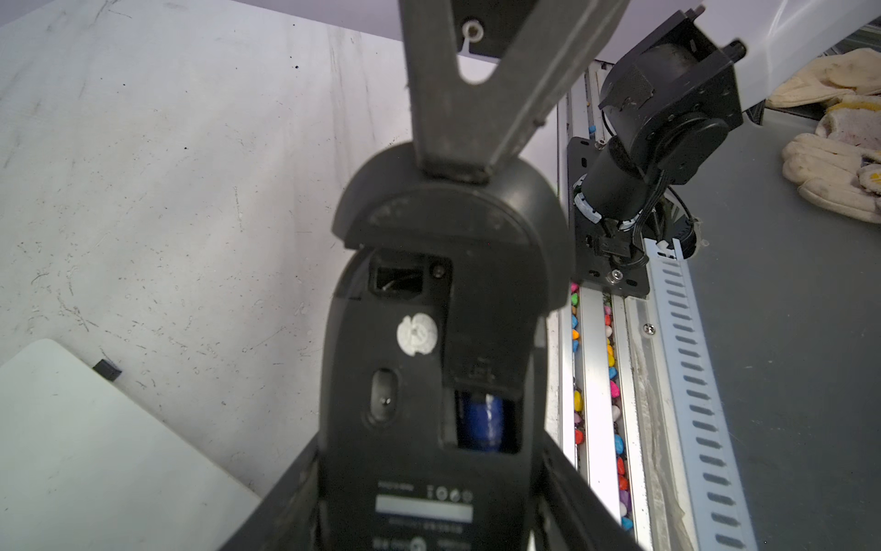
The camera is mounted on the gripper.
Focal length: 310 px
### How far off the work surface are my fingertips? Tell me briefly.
The drop is 12.8 cm.

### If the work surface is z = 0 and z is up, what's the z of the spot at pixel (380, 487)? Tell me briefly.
It's 14.7 cm up.

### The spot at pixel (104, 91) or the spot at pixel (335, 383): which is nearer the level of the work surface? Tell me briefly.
It's the spot at pixel (104, 91).

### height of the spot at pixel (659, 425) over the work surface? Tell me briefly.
It's 0.0 cm up.

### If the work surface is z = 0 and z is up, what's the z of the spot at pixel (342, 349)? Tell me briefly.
Its height is 15.6 cm.

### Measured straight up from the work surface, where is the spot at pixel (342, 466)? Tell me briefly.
Its height is 14.7 cm.

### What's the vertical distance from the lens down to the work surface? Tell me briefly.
It's 23.5 cm up.

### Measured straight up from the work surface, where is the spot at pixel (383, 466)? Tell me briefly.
Its height is 14.9 cm.

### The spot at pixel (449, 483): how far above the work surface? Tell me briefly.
It's 15.0 cm up.

